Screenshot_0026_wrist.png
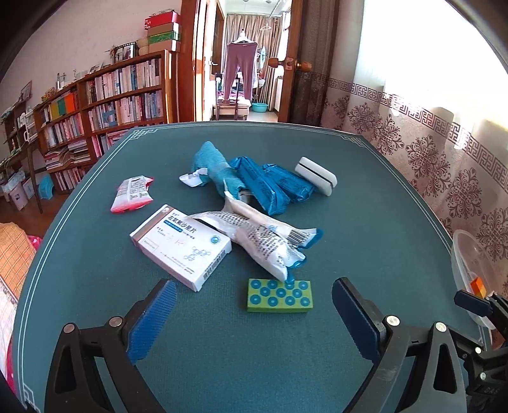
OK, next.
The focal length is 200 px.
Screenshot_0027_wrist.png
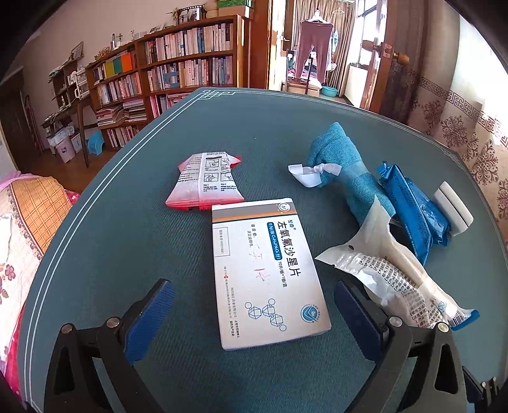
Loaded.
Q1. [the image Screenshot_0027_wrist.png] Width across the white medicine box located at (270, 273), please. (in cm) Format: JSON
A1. {"value_cm": 6.2}

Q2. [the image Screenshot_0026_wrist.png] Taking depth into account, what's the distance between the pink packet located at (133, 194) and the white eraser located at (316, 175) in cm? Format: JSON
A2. {"value_cm": 26.2}

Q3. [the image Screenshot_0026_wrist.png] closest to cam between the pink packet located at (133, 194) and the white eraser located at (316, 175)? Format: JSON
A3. {"value": "pink packet"}

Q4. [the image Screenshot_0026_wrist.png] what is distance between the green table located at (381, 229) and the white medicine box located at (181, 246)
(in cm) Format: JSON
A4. {"value_cm": 27.9}

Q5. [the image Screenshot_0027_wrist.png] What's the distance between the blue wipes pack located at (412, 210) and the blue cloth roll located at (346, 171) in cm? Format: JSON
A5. {"value_cm": 6.8}

